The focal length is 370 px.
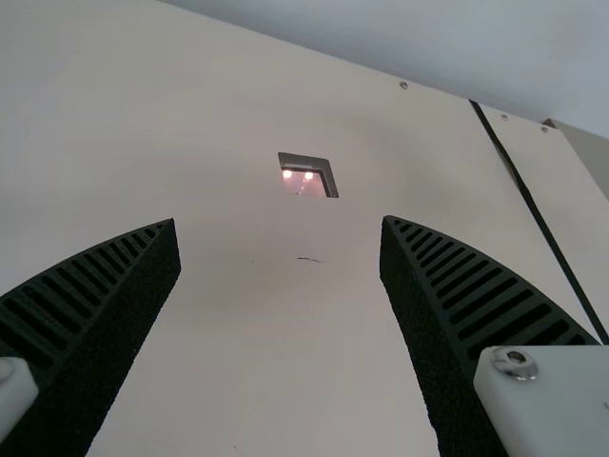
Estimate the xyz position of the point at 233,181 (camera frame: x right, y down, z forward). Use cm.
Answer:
(-6.3, -3.7, 33.1)

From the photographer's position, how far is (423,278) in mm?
98

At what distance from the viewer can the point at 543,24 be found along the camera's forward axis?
0.60m

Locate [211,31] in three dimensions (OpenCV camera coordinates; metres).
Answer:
(-0.106, -0.218, 0.422)

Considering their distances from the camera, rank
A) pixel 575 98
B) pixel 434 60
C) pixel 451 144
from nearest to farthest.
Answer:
pixel 451 144 → pixel 434 60 → pixel 575 98

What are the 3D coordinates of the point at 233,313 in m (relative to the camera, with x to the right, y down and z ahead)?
(-0.052, 0.066, 0.271)

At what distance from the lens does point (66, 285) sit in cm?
9.1

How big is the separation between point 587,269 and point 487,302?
1.949ft

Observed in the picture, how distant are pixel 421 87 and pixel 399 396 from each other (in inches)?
18.97

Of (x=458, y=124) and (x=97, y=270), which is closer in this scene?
(x=97, y=270)

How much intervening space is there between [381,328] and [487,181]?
33.4 centimetres

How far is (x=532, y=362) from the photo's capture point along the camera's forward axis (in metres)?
0.07

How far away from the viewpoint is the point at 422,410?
0.30 metres

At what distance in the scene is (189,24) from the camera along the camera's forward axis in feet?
1.35

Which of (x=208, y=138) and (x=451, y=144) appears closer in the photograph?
(x=208, y=138)

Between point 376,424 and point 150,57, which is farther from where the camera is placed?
point 150,57

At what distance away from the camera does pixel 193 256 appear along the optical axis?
27.8cm

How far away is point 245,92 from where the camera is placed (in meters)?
0.40

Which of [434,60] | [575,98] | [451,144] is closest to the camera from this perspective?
[451,144]

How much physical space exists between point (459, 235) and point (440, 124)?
20.3 cm

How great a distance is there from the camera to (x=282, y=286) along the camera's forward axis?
0.30 metres

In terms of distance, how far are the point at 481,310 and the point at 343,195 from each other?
307mm

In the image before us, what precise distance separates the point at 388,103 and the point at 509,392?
1.673 ft
